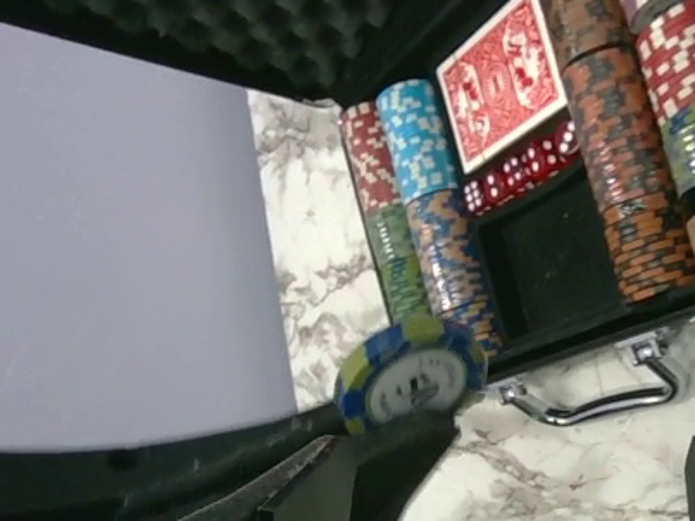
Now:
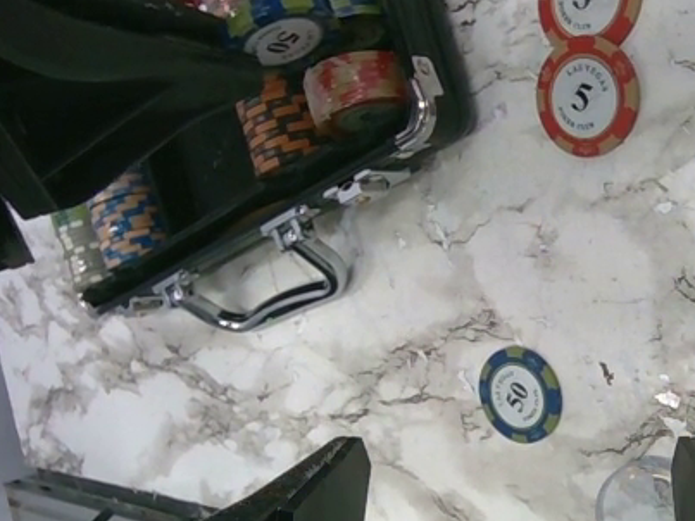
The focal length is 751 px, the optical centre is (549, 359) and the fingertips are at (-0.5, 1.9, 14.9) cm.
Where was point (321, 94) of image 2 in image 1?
out of view
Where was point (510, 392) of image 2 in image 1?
out of view
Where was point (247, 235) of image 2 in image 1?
[598, 348]
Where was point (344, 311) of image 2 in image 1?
[676, 416]
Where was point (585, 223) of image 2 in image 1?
out of view
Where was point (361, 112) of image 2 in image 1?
out of view
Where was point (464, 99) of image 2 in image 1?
out of view
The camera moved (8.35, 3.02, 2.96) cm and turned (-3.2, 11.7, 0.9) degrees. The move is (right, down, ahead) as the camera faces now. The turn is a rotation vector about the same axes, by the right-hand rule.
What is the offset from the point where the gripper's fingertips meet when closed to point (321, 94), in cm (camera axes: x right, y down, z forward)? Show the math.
In image 1: out of view, so can't triangulate
Depth by eye: about 26.7 cm
Right of the camera = (x - centre x) * depth / focal length = (321 - 549) * 26.7 / 751 = -8.1 cm
Down from the camera = (y - centre y) * depth / focal length = (94 - 359) * 26.7 / 751 = -9.4 cm
Offset = (right, down, depth) - fingertips = (-8.1, -9.4, 26.7) - (-0.5, 1.9, 14.9) = (-7.6, -11.3, 11.8) cm
Would closing now pinch that exact spot? no
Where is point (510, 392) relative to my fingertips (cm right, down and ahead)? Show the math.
In image 1: out of view, so can't triangulate
Depth by eye: about 30.6 cm
Right of the camera = (x - centre x) * depth / focal length = (510 - 549) * 30.6 / 751 = -1.6 cm
Down from the camera = (y - centre y) * depth / focal length = (392 - 359) * 30.6 / 751 = 1.3 cm
Offset = (right, down, depth) - fingertips = (-1.6, 1.3, 30.6) - (-0.5, 1.9, 14.9) = (-1.1, -0.6, 15.7) cm
Would closing now pinch that exact spot? no
